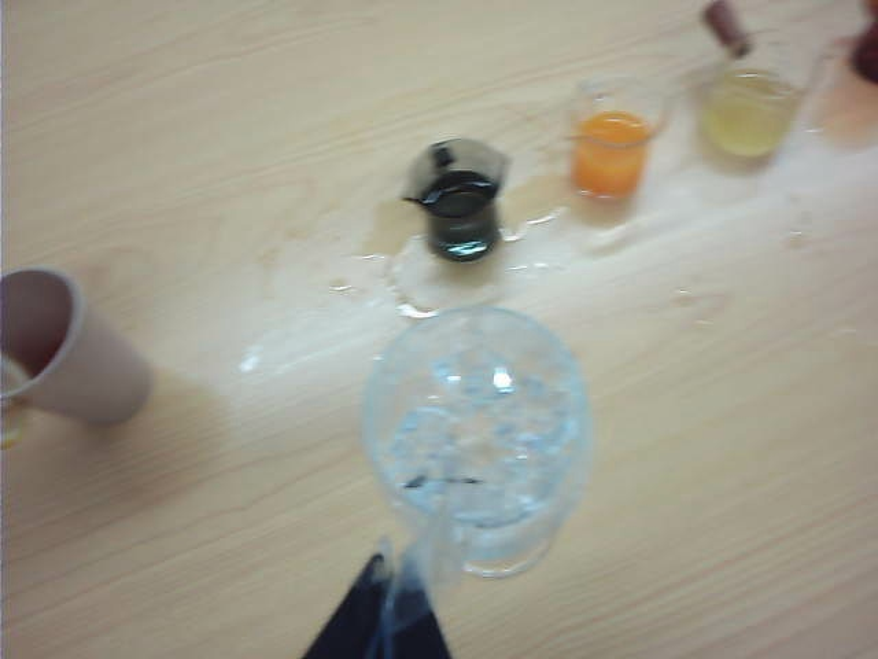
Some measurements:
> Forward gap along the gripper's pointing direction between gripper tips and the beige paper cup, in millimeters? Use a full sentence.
The approach depth from the fingertips to the beige paper cup is about 213 mm.
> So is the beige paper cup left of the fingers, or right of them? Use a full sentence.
In this image, the beige paper cup sits on the gripper's left.
